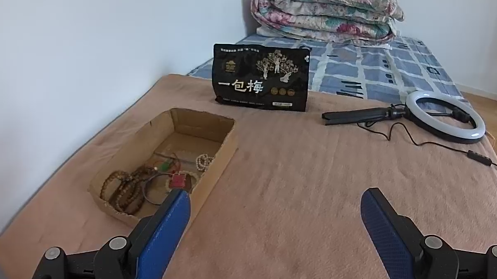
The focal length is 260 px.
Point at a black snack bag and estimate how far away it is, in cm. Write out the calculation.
Location: (256, 76)
Edge pixels: (211, 72), (308, 80)
Apparent span = √((308 - 211)² + (80 - 72)²) = 97 px
Actual span ≈ 23.3 cm
Depth = focal length × actual span / apparent span = 260 × 23.3 / 97 = 62.5 cm
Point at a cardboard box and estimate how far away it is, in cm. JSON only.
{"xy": [188, 133], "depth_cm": 52.0}
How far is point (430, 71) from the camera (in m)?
0.93
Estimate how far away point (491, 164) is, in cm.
42.3
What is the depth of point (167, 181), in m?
0.41
